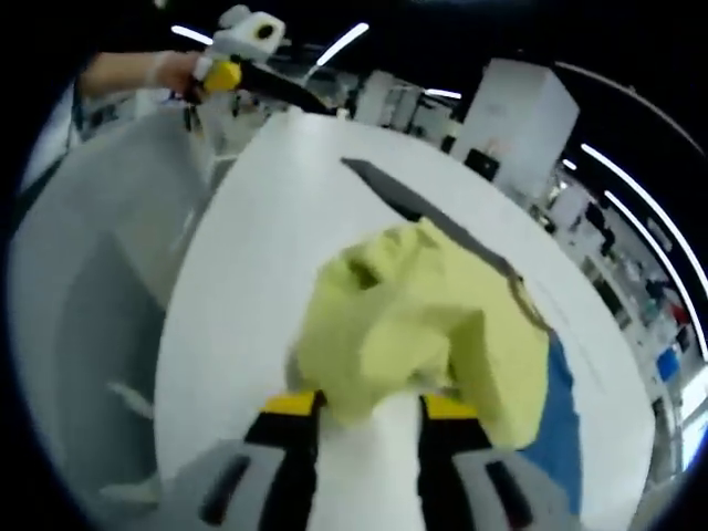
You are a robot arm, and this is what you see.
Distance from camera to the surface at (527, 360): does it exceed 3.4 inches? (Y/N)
Y
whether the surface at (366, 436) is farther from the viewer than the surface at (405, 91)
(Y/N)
N
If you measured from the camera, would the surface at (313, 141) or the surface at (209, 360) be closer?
The surface at (209, 360).
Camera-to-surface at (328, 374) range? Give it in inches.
It's 4.6 inches away.
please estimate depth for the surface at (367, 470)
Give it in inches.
Estimated at 4.5 inches.
